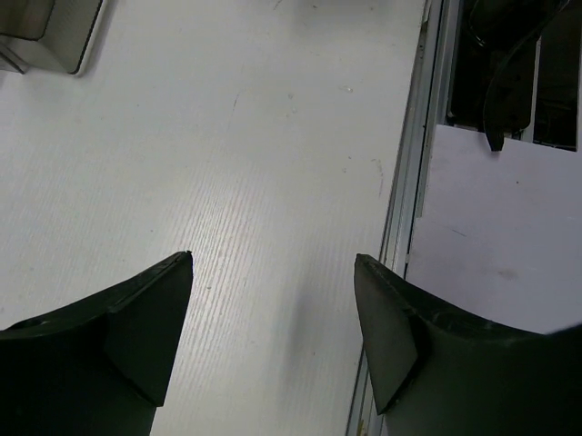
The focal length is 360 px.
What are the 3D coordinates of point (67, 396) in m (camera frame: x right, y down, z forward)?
(-0.041, 0.033, 0.067)

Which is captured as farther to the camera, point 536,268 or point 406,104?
point 406,104

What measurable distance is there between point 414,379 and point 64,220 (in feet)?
1.09

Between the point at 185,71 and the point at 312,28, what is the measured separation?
130mm

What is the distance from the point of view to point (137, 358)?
0.318 ft

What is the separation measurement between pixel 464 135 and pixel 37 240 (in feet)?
1.29

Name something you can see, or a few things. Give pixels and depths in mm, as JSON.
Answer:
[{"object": "rail", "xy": [411, 182], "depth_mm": 313}]

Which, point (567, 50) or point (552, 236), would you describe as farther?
point (567, 50)

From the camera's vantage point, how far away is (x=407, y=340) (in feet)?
0.27

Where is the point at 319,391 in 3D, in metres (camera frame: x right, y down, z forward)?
(0.028, 0.135, 0.283)

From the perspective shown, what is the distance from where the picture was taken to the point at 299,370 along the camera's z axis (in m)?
0.29

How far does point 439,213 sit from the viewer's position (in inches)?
11.95

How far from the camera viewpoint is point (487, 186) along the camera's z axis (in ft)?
1.01

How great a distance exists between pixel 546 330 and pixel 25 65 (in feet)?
1.72

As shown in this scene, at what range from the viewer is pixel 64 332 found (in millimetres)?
67

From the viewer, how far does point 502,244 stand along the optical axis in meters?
0.30

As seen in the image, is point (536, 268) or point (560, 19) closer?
point (536, 268)

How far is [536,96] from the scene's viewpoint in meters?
0.32
